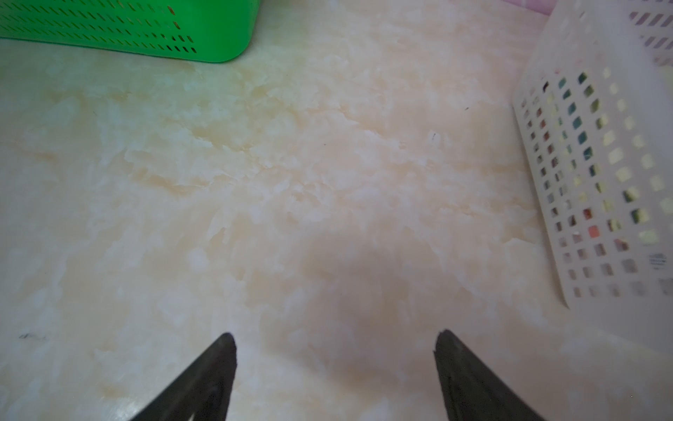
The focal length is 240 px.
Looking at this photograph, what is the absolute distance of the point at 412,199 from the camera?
0.642 ft

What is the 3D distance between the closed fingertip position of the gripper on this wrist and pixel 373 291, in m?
0.082

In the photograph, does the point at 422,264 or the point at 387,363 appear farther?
the point at 422,264

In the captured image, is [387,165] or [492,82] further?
[492,82]

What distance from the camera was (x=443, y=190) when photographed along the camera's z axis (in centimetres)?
19.9

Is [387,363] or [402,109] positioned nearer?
[387,363]

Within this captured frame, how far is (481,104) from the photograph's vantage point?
0.231m

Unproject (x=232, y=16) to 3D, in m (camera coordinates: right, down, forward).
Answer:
(-0.084, -0.148, 0.193)

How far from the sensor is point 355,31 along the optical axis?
25.5 centimetres

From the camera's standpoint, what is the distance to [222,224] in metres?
0.182

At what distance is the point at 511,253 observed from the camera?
185 millimetres

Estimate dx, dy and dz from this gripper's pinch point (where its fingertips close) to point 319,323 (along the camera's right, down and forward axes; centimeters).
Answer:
(-0.9, 2.3, 6.9)

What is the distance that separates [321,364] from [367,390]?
0.108 ft

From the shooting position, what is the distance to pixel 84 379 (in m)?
0.147

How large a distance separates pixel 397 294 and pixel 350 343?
4.5 cm

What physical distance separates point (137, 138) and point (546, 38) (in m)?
0.338

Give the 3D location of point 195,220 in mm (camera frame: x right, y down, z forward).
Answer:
(-107, 7, 182)

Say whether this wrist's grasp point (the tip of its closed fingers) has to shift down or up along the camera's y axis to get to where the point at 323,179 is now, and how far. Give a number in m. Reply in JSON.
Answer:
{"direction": "up", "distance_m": 0.074}

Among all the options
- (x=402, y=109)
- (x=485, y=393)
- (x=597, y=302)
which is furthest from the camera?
(x=402, y=109)

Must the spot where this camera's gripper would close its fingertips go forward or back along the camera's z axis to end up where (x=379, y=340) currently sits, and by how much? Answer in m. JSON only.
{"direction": "forward", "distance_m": 0.067}

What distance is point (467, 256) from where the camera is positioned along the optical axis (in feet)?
0.598

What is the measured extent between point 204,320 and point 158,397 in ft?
0.350

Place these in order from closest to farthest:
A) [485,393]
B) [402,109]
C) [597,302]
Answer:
1. [485,393]
2. [597,302]
3. [402,109]

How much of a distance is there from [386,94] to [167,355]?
261 millimetres

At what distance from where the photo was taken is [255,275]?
0.561 ft

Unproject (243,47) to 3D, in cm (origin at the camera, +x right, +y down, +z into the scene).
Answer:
(-8.8, -14.5, 22.5)

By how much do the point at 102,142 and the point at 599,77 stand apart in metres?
0.354
